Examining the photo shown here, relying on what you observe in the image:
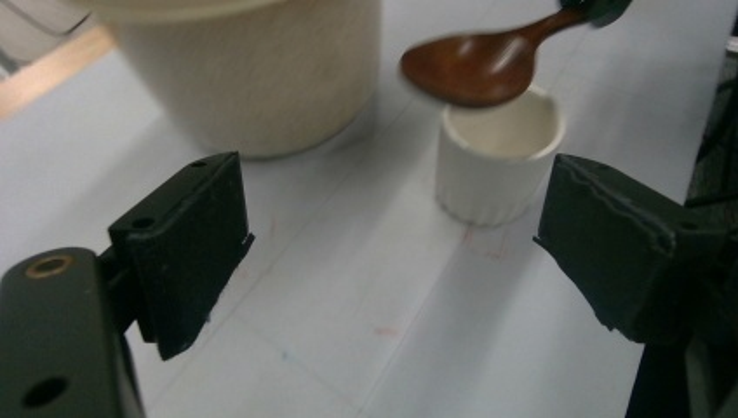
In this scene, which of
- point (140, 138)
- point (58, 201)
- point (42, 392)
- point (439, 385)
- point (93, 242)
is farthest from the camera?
point (140, 138)

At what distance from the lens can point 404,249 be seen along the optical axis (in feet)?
0.783

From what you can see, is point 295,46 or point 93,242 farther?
point 93,242

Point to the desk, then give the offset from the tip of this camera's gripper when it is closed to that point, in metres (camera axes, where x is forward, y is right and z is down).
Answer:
(375, 295), offset (0.116, -0.001, 0.055)

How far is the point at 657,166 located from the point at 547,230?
224 millimetres

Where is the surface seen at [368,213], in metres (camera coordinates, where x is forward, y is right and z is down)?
(0.254, -0.001, 0.003)

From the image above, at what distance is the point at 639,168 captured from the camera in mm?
260

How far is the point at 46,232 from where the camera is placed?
26.1cm

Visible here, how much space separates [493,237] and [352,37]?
0.150 meters

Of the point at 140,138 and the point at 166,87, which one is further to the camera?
the point at 140,138

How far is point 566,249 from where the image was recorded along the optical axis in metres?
0.093

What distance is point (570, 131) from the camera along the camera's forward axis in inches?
11.10

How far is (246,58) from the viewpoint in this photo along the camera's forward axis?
19.5cm

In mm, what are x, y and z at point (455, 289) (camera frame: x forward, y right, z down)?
(223, 51, 47)

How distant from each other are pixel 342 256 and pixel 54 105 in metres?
0.309

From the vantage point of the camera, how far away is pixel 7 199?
279 millimetres

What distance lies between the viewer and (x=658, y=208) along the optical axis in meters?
0.071

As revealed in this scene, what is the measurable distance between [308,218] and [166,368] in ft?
0.389
